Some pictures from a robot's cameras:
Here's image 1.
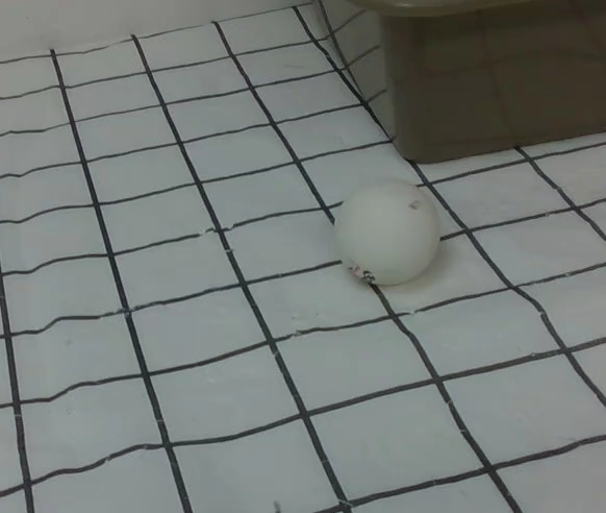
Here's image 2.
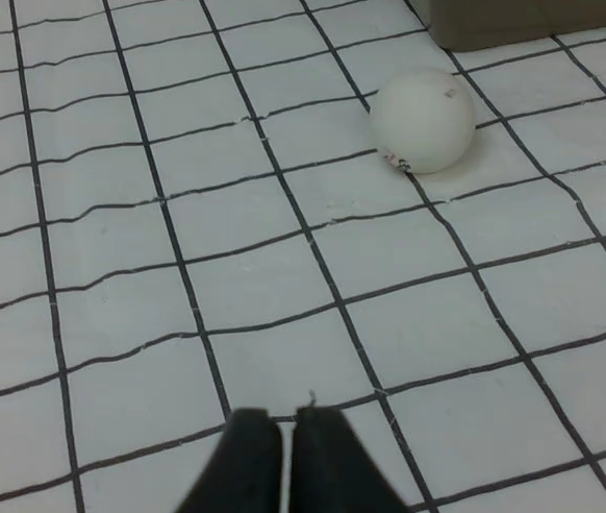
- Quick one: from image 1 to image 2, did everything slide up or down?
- Up
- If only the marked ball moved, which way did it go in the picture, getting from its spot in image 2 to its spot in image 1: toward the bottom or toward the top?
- Toward the bottom
